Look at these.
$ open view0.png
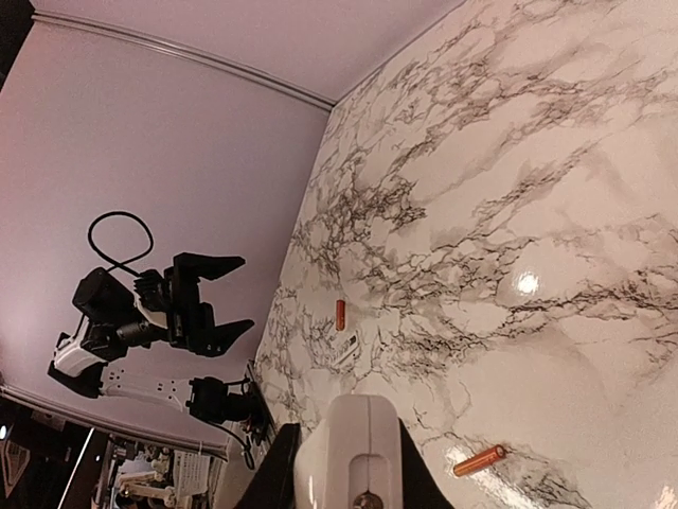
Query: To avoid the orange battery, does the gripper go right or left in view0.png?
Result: left
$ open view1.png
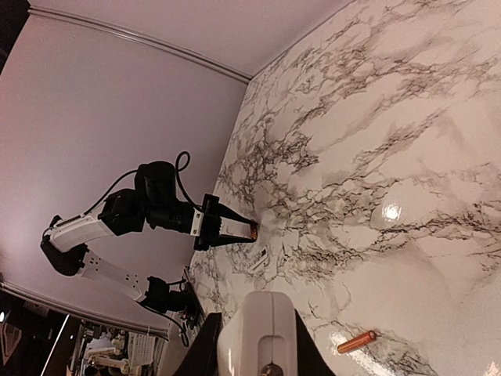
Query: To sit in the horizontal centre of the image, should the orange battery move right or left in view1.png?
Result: left
